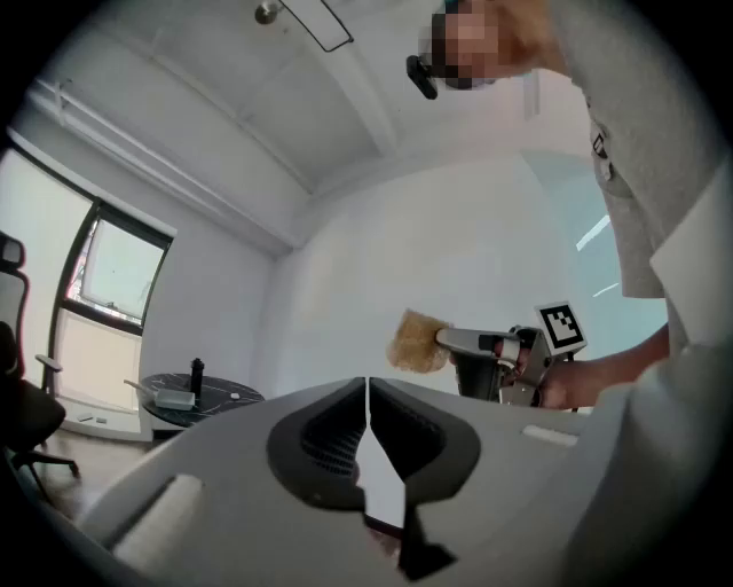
Query: Find a scrubber. Give the pixel, then the depth in meters. (Use 'not visible' if it's out of view.)
Result: <415, 343>, 0.23 m
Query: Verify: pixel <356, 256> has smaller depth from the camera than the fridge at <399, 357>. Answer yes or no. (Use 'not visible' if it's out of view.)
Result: not visible
